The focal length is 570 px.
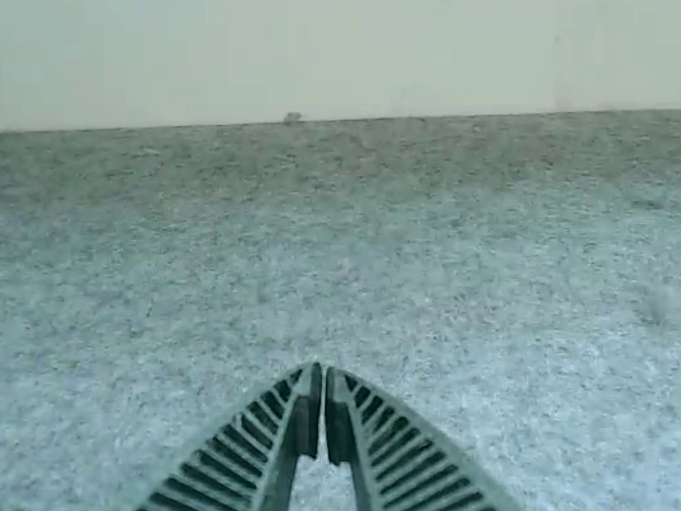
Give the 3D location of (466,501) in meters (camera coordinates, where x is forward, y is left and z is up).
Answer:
(0.087, -0.019, -0.038)

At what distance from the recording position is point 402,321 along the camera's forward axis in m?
0.268

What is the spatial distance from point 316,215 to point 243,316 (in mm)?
87

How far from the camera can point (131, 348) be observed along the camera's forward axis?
26.0 centimetres

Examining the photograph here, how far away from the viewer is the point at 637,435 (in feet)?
0.715

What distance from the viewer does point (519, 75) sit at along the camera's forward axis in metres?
0.414

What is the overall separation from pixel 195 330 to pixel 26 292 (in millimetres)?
92

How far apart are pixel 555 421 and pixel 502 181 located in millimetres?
177

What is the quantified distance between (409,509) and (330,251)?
228 mm

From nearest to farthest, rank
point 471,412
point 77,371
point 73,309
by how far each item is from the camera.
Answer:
point 471,412 < point 77,371 < point 73,309

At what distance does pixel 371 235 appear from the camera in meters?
0.320

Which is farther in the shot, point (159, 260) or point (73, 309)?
point (159, 260)

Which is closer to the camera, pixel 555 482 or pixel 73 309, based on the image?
pixel 555 482

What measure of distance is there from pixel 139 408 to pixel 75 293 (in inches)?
3.33

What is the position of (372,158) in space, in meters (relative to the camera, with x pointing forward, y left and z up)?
(0.385, -0.021, 0.065)

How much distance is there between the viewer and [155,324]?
0.271 meters

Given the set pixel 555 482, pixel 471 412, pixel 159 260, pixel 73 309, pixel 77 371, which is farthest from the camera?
pixel 159 260

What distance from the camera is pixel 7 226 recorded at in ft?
1.095

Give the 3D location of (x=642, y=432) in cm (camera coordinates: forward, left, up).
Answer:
(21.9, -11.8, -6.9)

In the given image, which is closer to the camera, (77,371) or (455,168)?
(77,371)

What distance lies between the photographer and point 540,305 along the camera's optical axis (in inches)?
10.80

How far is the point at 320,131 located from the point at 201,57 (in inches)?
3.66

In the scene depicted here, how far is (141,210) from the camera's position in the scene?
0.344 metres
